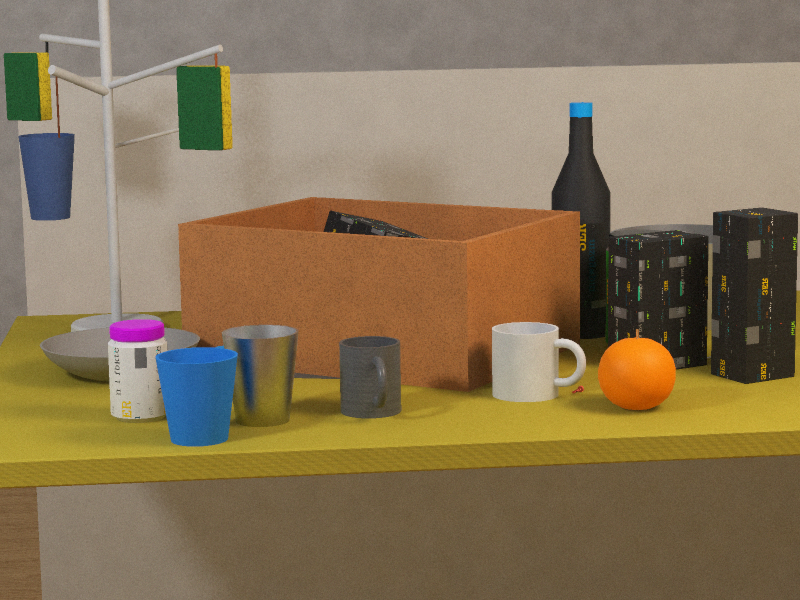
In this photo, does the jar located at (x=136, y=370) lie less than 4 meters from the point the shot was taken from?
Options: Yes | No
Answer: Yes
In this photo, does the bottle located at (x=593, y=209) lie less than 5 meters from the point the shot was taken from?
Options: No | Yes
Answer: Yes
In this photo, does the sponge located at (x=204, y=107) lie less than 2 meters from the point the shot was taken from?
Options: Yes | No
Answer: No
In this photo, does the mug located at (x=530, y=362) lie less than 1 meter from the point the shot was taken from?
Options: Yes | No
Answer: No
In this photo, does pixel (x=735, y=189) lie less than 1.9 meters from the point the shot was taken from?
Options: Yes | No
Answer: No
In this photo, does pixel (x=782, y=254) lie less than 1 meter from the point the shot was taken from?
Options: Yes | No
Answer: No
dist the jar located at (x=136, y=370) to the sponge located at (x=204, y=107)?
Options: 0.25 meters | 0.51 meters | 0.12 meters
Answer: 0.51 meters
